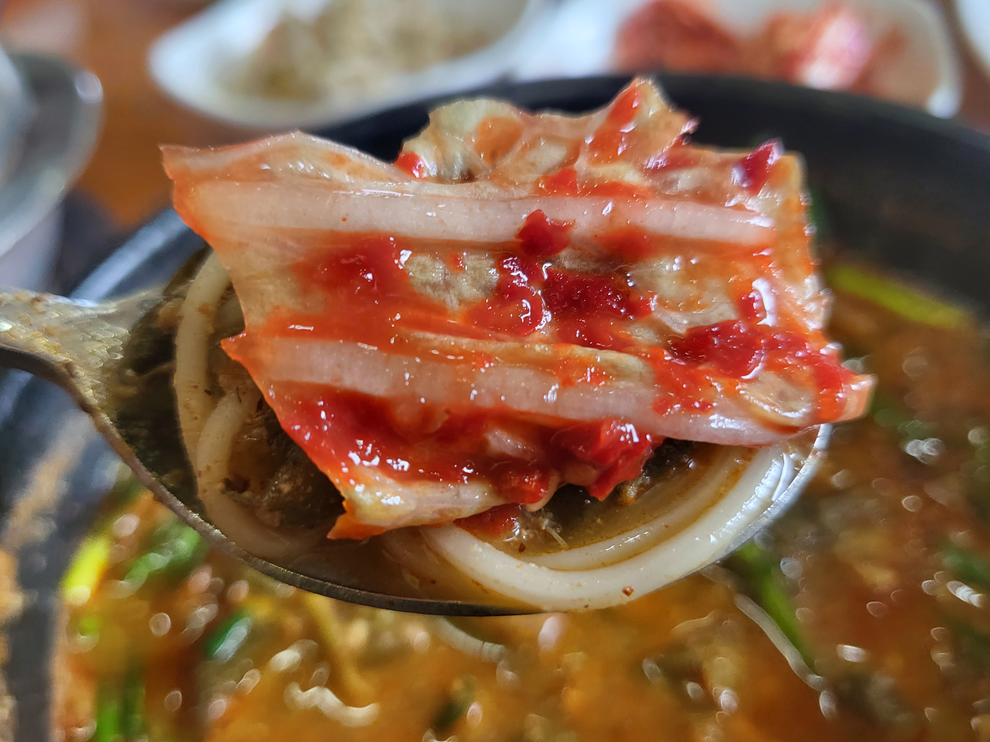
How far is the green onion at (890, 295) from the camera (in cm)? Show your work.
Edge pixels: (830, 268), (965, 324)
Real size ≈ 3.2 cm
Size in pixels = √((965 - 830)² + (324 - 268)²) = 146 px
Focal length ≈ 820 px
Distance = focal length · real size / size in pixels = 820 · 3.2 / 146 = 18.0 cm
